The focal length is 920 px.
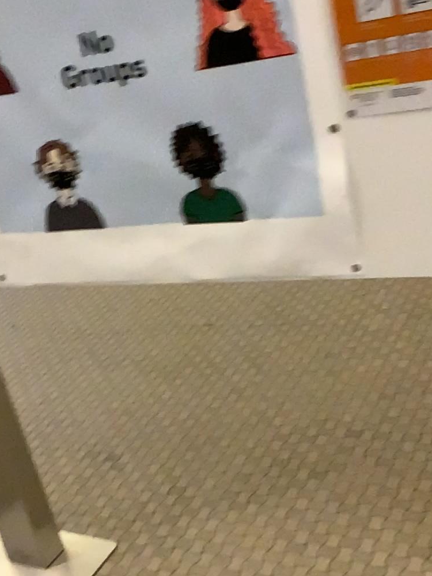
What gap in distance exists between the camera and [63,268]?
1.88m

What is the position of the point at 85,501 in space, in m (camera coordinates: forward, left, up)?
(2.52, 0.36, -0.59)

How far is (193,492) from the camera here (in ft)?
8.06

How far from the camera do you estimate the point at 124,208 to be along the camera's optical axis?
69.0 inches

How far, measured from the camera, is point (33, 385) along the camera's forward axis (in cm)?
327

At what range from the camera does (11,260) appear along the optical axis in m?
1.92

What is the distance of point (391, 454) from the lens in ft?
7.97

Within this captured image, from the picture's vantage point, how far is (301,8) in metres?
1.45

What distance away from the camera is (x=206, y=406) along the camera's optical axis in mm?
2873

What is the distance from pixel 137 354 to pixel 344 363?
2.63 feet

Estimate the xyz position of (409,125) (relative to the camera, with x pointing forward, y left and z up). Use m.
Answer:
(1.47, -0.31, 0.26)

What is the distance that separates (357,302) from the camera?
3.32m

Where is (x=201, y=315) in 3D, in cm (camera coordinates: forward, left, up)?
(353, 5, -11)
